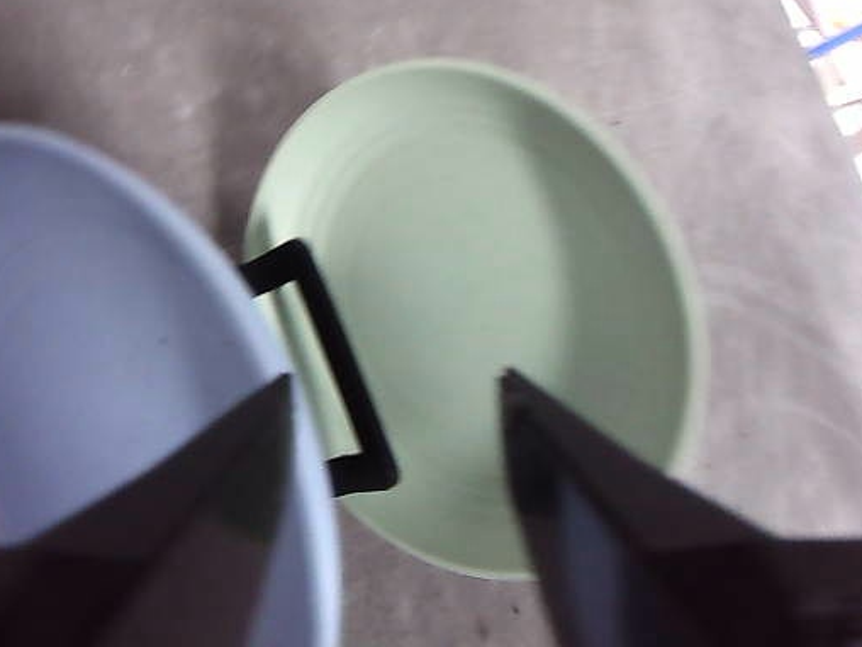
> Could you estimate how far the green plate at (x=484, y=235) is from the fingertips of the gripper, in centimeters?
19.3
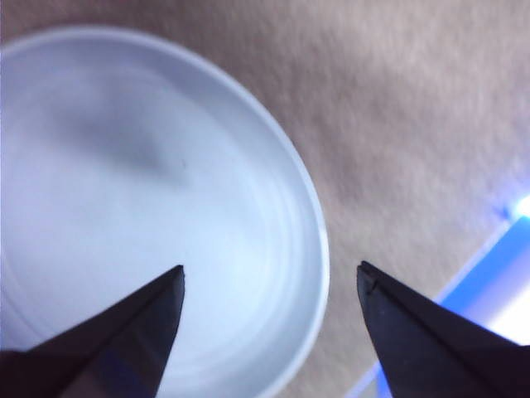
> Could you estimate how far the plate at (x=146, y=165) is from the fingertips of the gripper, in centimeters?
10.2
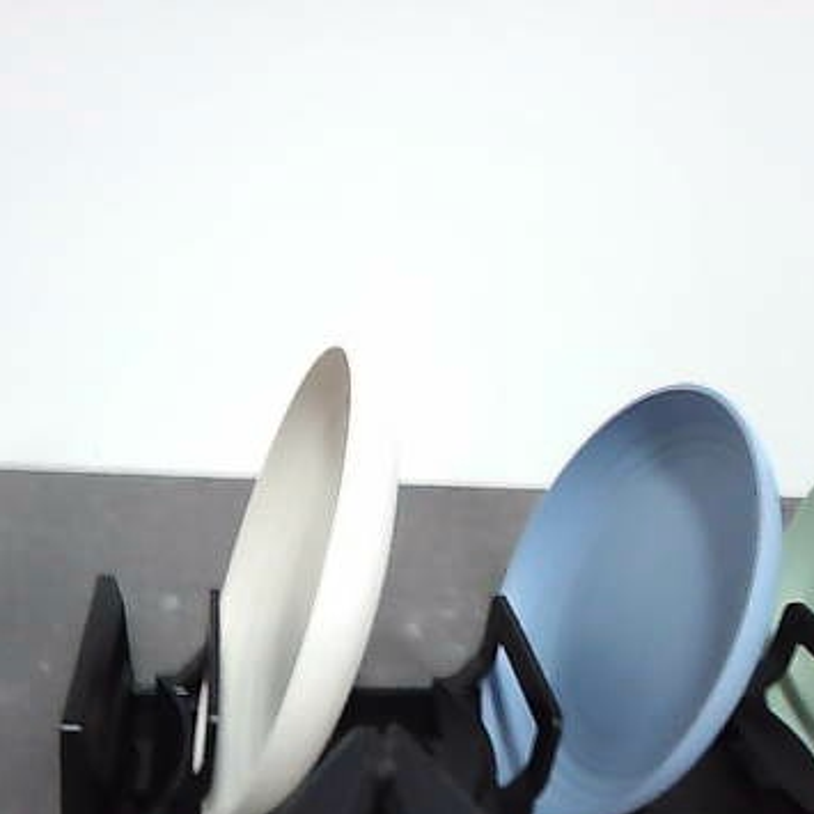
> Could you estimate how far the blue plate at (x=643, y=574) is from the fingertips of the gripper, in centimeters?
36.9
